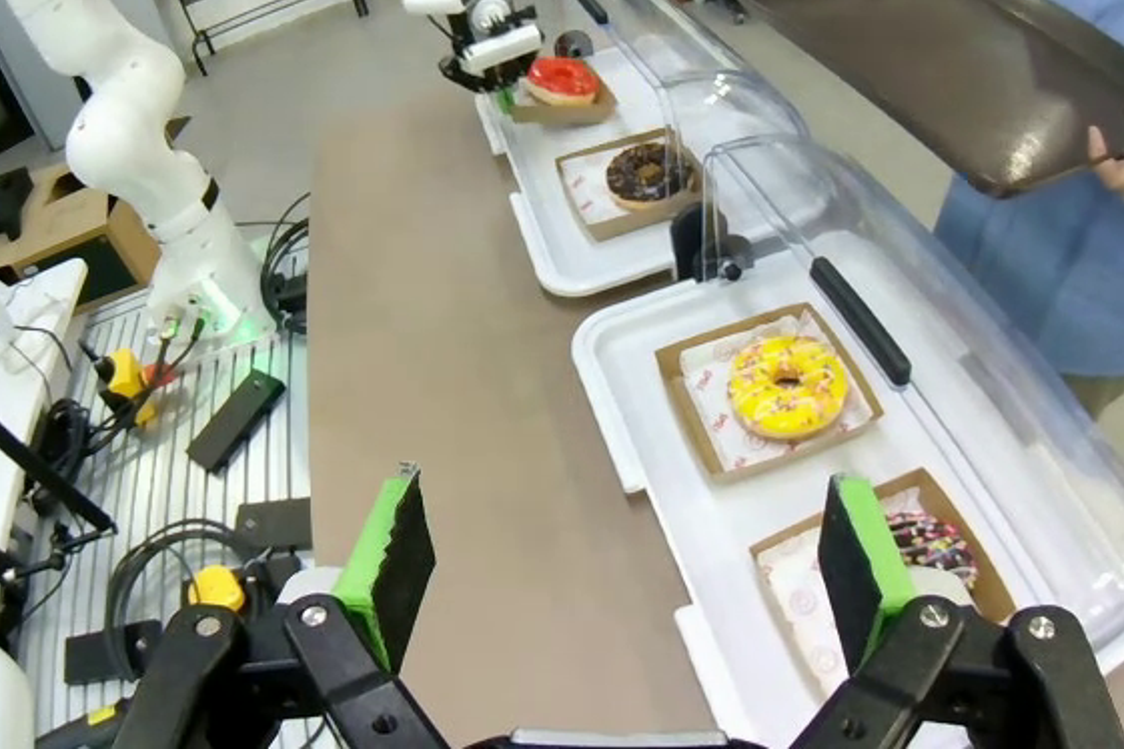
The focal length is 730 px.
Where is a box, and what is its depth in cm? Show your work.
Location: (670, 357)
Endpoints: (679, 421), (853, 360)
Size in pixels = √((853 − 679)² + (421 − 360)²) = 184 px
Real size ≈ 14.8 cm
Distance from the camera = focal length × real size ÷ size in pixels = 730 × 14.8 ÷ 184 = 58.7 cm
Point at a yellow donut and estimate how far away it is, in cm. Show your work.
Location: (790, 383)
Endpoints: (728, 388), (846, 388)
Size in pixels = 846 − 728 = 118 px
Real size ≈ 9.3 cm
Distance from the camera = focal length × real size ÷ size in pixels = 730 × 9.3 ÷ 118 = 57.5 cm
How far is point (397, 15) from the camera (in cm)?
358.9
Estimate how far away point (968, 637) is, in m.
0.085
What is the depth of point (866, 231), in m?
0.445
